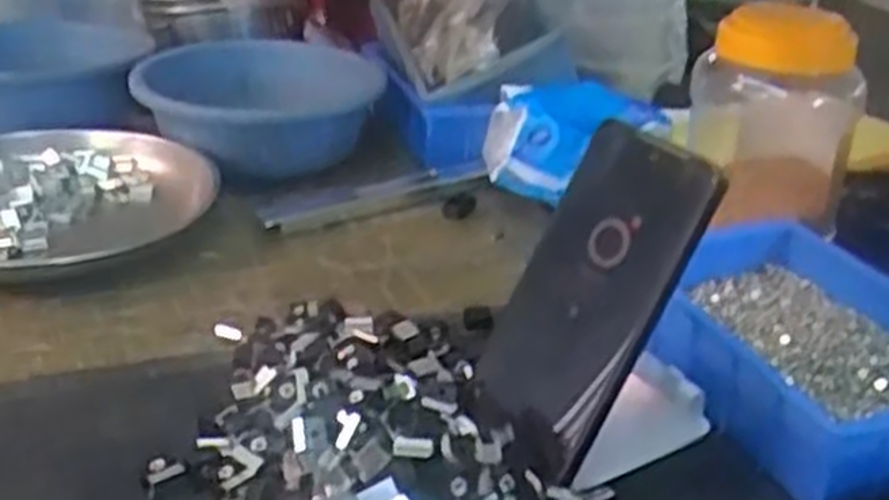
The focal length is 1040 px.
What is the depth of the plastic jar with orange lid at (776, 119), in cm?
71.4
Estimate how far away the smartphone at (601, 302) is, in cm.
49.1
